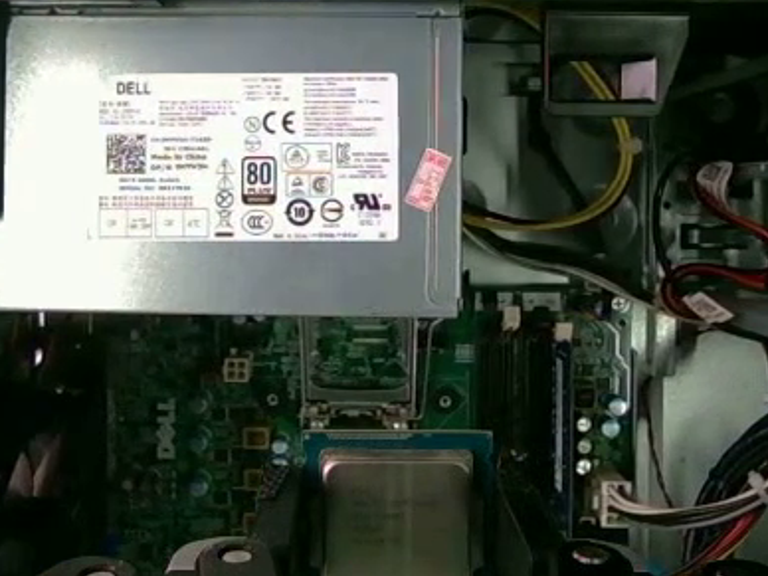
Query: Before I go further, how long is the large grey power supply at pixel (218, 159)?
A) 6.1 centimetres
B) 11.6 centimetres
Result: B) 11.6 centimetres
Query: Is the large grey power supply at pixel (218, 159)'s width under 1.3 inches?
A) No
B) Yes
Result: A) No
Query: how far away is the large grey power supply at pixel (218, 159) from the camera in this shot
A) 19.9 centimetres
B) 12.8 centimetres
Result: A) 19.9 centimetres
